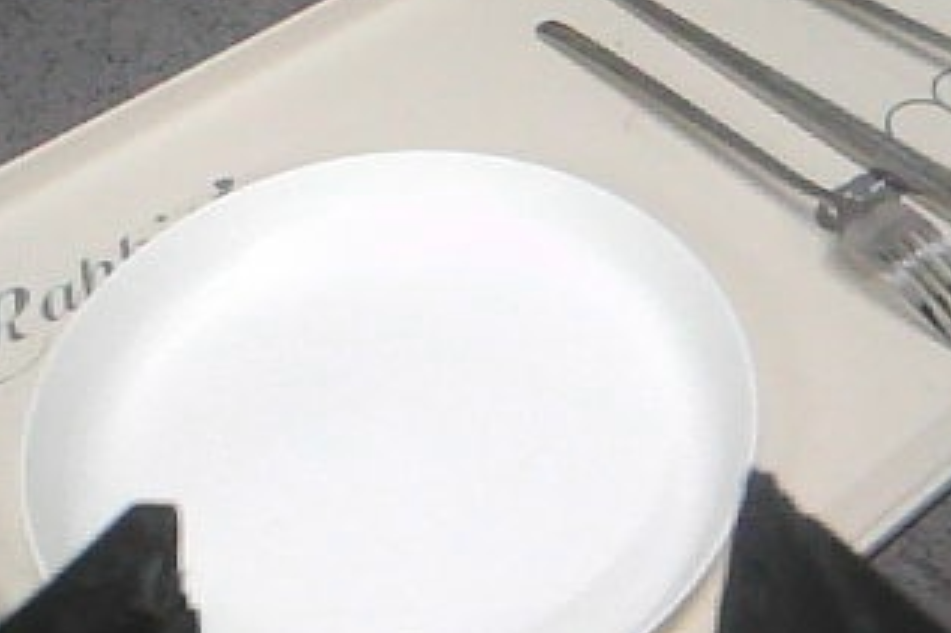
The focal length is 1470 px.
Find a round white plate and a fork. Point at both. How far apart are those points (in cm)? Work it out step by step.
Round white plate: at (433, 397), depth ~ 38.7 cm
Fork: at (886, 241), depth ~ 39.8 cm
Gap in the image plane ~ 12.9 cm
Depth gap = 39.8 - 38.7 = 1.1 cm
Total distance = sqrt(gap in the image plane**2 + depth gap**2) = sqrt(12.9**2 + 1.1**2) = 12.9 cm
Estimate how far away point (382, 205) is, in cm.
42.8
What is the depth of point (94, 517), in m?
0.36
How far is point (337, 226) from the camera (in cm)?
42.7
